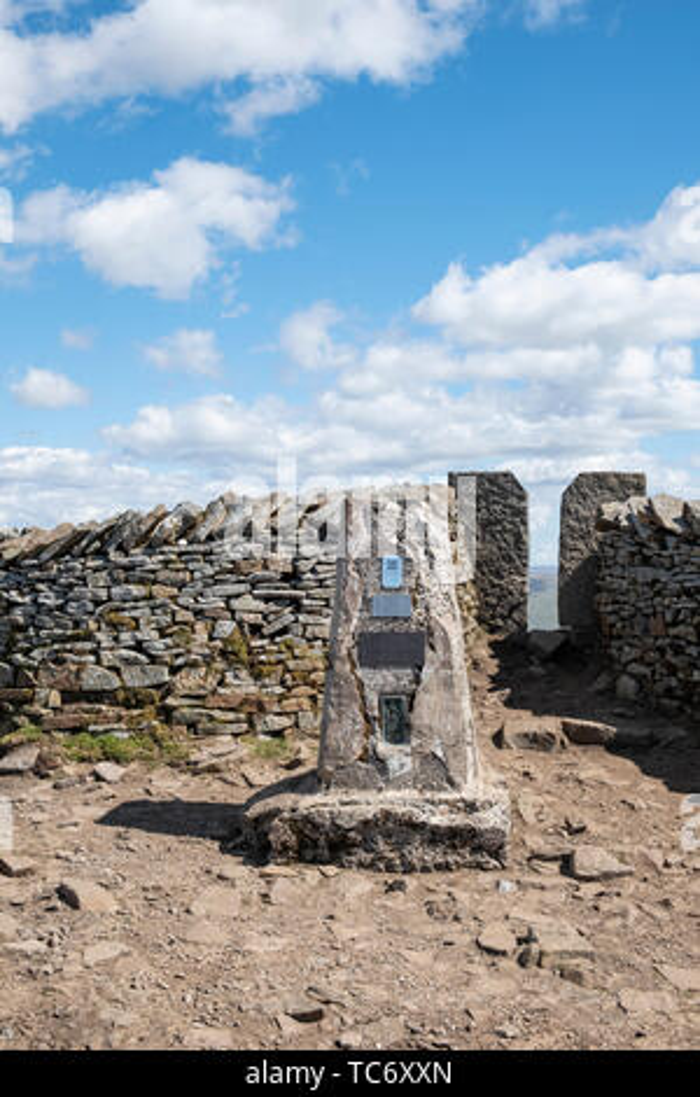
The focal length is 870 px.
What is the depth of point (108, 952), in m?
4.668
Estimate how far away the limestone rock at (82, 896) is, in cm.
535.4
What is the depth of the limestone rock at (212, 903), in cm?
540.8
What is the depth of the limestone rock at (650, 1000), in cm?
428.9
